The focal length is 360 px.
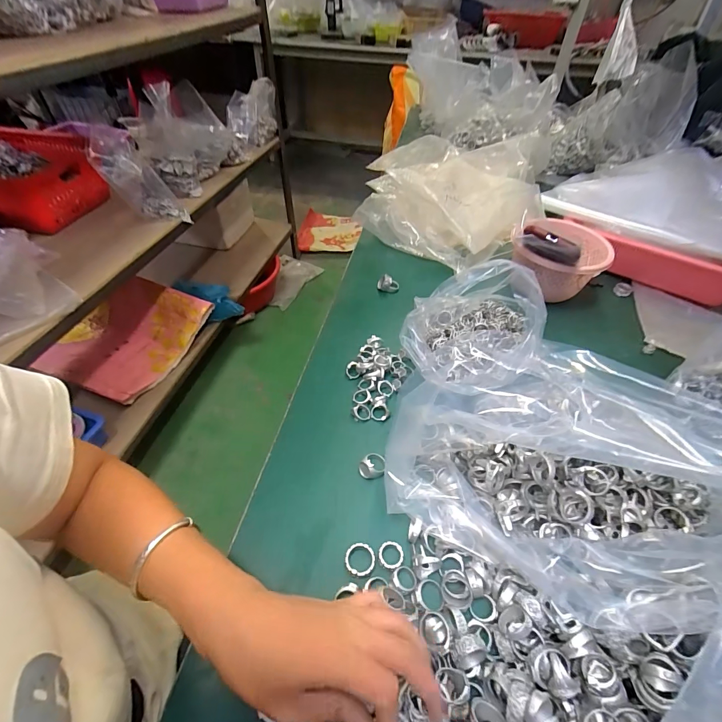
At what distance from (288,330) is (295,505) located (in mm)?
1256

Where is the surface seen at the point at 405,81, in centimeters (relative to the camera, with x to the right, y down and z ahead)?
(15.7, -97.8, 126.9)

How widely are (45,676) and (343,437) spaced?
288 mm

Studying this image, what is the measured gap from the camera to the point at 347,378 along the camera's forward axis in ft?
1.560

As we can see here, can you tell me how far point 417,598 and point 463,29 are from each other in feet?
7.774

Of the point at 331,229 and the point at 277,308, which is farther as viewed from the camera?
the point at 331,229

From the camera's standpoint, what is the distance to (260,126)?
4.317 feet

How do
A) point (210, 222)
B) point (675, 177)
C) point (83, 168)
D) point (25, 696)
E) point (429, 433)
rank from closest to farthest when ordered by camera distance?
point (25, 696) < point (429, 433) < point (675, 177) < point (83, 168) < point (210, 222)

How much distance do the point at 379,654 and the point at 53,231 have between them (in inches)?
46.00

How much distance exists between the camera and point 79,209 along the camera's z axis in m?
0.946

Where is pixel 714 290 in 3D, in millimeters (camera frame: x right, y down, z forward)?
(508, -102, 522)

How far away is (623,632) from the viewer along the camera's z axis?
245 mm

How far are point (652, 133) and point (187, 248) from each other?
159.3 cm

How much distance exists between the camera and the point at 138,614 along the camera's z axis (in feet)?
1.146

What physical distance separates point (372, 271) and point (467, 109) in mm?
719

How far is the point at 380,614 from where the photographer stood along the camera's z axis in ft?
0.778

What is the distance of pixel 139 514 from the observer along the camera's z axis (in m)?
0.291

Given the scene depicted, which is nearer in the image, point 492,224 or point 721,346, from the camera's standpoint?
point 721,346

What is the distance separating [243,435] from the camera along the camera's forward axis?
4.026 feet

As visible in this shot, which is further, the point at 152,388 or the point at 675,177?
the point at 152,388

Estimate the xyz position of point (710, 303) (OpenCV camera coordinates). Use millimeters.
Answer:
(519, -85, 539)

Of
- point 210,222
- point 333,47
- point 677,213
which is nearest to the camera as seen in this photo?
point 677,213

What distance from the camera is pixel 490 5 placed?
5.080 feet
